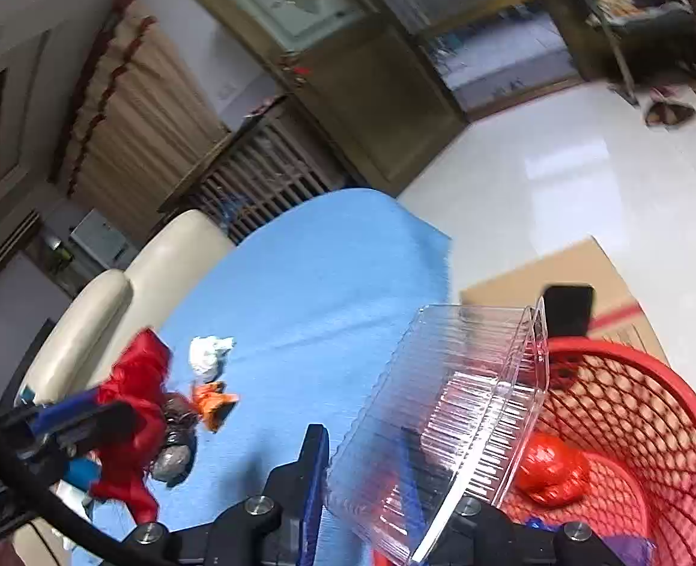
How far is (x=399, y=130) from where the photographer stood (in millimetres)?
2150

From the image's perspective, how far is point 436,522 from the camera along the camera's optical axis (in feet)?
0.242

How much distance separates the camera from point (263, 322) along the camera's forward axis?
0.461 metres

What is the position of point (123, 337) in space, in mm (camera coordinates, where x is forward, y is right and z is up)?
(938, -665, -138)

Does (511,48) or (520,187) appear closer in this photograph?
(520,187)

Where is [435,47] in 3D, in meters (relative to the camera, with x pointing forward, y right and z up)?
(2.293, 0.622, 1.778)

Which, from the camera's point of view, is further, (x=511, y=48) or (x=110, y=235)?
(x=110, y=235)

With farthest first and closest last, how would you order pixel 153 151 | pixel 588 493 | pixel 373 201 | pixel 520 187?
1. pixel 153 151
2. pixel 520 187
3. pixel 373 201
4. pixel 588 493

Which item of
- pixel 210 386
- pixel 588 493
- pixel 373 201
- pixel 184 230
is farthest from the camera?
pixel 184 230

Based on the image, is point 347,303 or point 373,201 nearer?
point 347,303

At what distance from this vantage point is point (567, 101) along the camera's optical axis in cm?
182.0

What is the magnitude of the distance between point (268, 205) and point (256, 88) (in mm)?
1034

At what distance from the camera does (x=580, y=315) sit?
37.0 centimetres

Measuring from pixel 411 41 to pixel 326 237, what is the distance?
2253mm

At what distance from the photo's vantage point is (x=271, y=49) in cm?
169.9

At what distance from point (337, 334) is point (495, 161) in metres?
1.816

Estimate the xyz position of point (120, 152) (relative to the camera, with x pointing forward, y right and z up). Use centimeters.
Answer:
(313.4, -233.0, 142.8)

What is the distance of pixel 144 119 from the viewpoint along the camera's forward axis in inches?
110.32

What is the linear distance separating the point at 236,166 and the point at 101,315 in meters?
1.750

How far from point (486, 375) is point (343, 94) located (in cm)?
213.8

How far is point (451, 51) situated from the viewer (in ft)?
7.491

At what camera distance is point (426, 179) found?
2131 millimetres

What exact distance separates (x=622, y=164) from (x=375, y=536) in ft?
5.418
